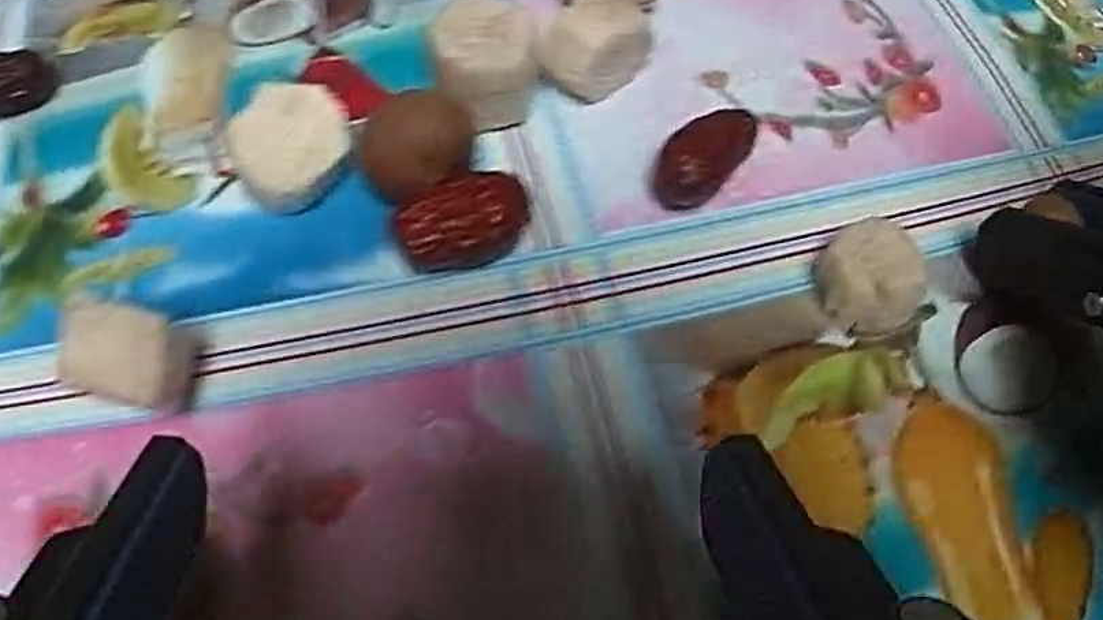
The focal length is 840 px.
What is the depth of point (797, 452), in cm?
15.2
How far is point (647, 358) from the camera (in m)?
0.165
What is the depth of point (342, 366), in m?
0.168
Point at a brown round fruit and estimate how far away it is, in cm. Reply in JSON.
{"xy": [416, 141], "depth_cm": 17.5}
